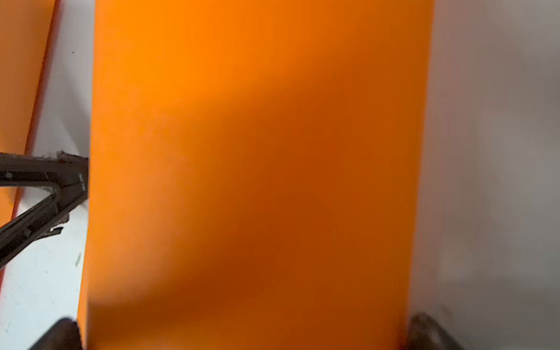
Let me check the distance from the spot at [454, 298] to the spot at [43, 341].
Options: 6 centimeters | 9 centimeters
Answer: 9 centimeters
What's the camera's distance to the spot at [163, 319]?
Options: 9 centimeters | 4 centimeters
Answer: 9 centimeters
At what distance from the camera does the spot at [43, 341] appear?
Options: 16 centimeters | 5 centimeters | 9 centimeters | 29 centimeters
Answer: 9 centimeters
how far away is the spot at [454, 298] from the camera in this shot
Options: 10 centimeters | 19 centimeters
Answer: 10 centimeters
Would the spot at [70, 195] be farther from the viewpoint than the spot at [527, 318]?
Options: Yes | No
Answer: Yes
